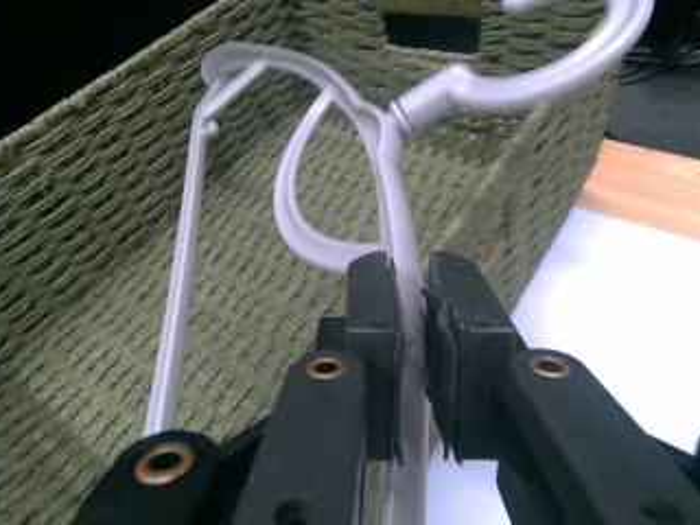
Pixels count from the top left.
Is the point at [613, 156] in excess of 20 centimetres from the lens? -> yes
Quick check: how far is the point at [541, 467] from the point at [652, 333]? Tell me briefly. -> Estimated: 22.7 centimetres.
Find the distance between the point at [652, 333] and the camera. Tell me briefly. -> Looks like 24.3 centimetres.
